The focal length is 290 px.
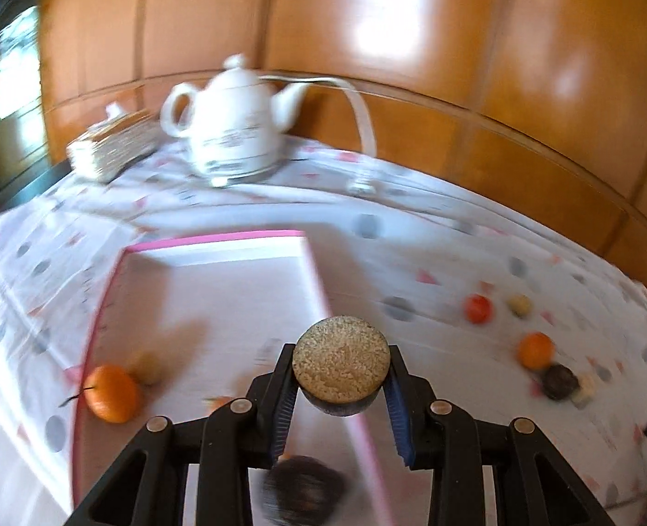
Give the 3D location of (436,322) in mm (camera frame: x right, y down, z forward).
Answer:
(106, 55, 248)

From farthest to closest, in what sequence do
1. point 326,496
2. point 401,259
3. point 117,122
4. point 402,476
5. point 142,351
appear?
point 117,122 > point 401,259 > point 142,351 > point 402,476 > point 326,496

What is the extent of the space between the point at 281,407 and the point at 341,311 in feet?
0.556

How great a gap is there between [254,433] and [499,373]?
239 mm

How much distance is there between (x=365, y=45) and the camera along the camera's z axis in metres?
0.355

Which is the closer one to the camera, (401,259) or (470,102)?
(401,259)

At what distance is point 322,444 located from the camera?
0.513 ft

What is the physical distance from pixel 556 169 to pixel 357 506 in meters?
0.544

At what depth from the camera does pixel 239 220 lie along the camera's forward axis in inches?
12.61

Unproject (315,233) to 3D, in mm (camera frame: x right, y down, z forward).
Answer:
(-9, -33, 321)

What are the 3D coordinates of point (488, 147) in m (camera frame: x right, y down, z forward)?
(0.269, -0.196, 0.387)

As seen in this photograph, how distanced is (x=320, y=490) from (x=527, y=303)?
29.1cm

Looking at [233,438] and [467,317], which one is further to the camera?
[467,317]

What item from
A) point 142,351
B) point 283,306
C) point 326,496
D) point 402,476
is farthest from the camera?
point 283,306

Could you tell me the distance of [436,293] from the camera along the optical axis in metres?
0.278

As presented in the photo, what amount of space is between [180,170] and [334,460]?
0.478 meters

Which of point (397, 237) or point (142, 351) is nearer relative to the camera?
point (142, 351)

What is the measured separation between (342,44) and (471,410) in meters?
0.520

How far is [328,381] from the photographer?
9.4cm

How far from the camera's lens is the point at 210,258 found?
0.267 m

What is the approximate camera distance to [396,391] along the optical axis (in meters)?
0.081

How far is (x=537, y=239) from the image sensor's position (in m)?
0.382

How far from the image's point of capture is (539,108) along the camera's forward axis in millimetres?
306
